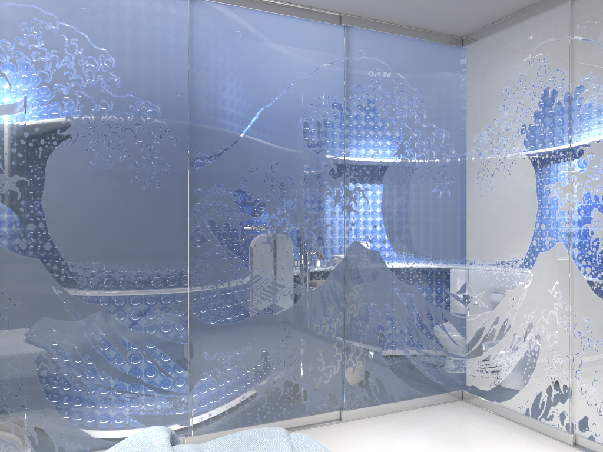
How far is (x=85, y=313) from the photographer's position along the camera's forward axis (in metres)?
2.87

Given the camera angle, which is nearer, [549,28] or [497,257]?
[549,28]

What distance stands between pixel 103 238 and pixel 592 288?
2.81m

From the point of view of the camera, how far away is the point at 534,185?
3371 millimetres

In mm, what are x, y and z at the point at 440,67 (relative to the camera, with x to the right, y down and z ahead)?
(1029, -1173, 3874)

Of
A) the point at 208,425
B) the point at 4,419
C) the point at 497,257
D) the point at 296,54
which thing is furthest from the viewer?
the point at 497,257

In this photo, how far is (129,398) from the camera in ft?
9.75

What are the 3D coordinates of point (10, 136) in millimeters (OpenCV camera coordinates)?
(-1513, -464, 2719)

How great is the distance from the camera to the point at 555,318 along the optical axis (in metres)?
3.23

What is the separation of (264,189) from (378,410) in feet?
5.69

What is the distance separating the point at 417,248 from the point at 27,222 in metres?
2.51

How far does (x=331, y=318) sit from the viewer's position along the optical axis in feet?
11.5

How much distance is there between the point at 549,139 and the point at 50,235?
118 inches

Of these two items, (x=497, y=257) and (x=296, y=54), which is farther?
(x=497, y=257)

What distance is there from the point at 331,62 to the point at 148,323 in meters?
2.04

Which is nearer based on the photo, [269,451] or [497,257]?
[269,451]

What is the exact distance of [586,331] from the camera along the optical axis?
307cm

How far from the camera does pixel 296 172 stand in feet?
11.1

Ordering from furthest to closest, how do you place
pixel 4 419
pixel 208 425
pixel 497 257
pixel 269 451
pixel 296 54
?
pixel 497 257
pixel 296 54
pixel 208 425
pixel 4 419
pixel 269 451

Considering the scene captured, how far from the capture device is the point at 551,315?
3.26 metres

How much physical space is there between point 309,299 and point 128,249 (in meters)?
1.19

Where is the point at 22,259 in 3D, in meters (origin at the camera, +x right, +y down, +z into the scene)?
(-1.47, 0.17, 2.74)

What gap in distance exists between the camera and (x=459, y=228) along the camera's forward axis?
3949 mm
